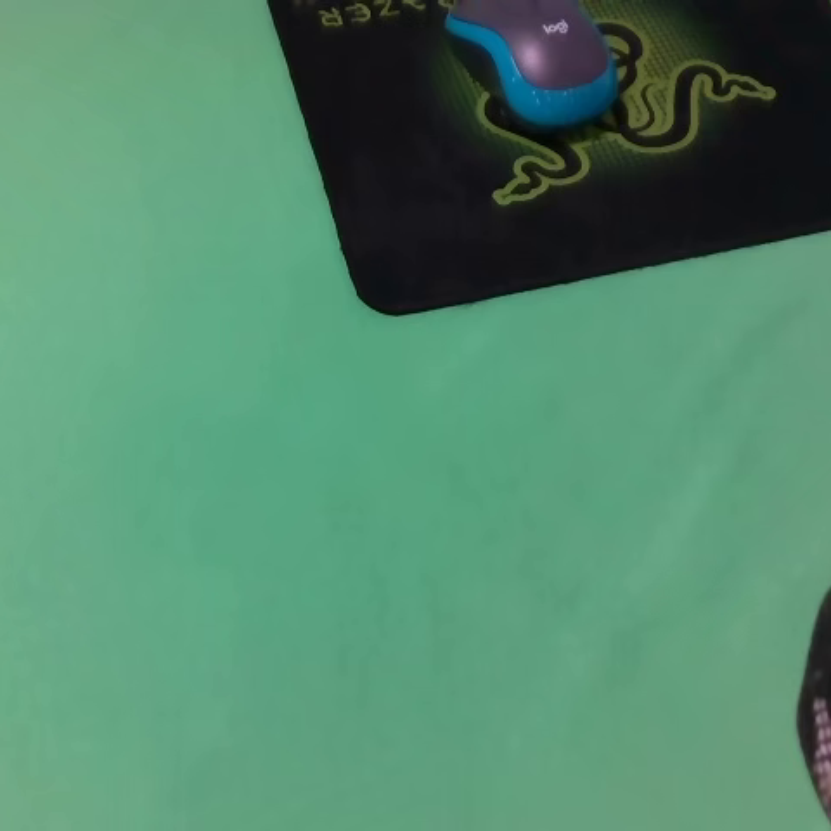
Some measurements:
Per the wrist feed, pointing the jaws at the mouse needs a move up.
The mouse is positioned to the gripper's right.
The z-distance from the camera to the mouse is 47.9cm.
